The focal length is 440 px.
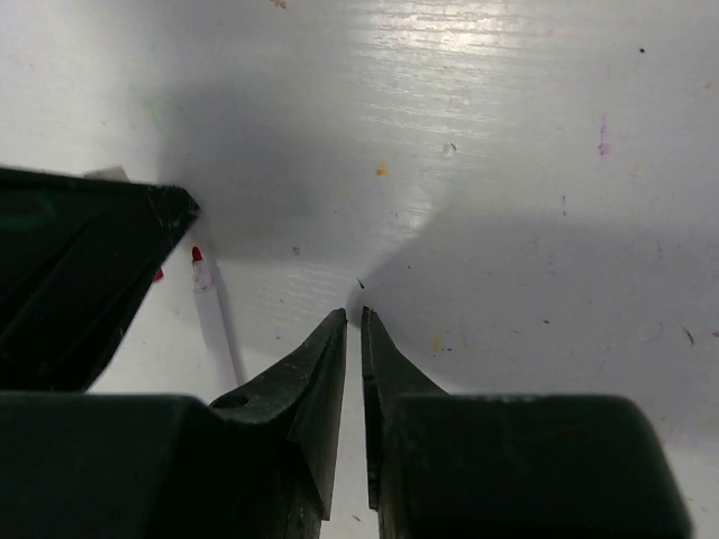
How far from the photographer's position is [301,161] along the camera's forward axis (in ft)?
0.457

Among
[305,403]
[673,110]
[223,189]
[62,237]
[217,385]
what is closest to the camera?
[305,403]

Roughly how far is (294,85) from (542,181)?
7.6 centimetres

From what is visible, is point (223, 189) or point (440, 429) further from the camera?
point (223, 189)

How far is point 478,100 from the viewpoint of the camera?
0.112 m

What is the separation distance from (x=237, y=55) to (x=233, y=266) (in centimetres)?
7.4

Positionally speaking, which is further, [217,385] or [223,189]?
[217,385]

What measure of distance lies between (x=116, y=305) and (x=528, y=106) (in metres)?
0.128

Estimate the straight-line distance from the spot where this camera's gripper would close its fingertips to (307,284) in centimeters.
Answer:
2.2

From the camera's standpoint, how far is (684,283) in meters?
0.108

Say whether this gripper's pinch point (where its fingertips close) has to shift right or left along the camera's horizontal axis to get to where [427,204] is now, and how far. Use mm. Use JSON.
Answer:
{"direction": "right", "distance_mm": 22}

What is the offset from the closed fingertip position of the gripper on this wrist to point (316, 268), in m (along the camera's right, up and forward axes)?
(-0.013, 0.018, 0.004)

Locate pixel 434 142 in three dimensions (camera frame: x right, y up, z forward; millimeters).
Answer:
(18, 34, 120)

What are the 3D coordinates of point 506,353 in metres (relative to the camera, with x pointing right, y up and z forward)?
(0.042, -0.026, 0.135)

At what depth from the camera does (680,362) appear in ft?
0.378

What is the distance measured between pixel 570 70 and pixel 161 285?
0.564ft

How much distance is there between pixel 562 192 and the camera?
112 millimetres

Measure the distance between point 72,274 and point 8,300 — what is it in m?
0.016

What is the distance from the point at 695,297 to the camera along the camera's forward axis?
4.25 inches

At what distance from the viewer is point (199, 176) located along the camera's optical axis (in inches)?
6.25

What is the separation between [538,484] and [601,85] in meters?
0.099

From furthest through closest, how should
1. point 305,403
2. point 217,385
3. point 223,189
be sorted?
point 217,385 > point 223,189 > point 305,403

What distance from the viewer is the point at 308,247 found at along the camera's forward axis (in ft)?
0.494

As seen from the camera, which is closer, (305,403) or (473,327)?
(305,403)

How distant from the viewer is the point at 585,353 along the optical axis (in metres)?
0.125

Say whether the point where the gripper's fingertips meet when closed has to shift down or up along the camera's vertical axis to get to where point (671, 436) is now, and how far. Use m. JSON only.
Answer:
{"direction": "down", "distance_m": 0.029}

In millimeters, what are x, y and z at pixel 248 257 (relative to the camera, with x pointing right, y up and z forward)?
(-44, 4, 163)
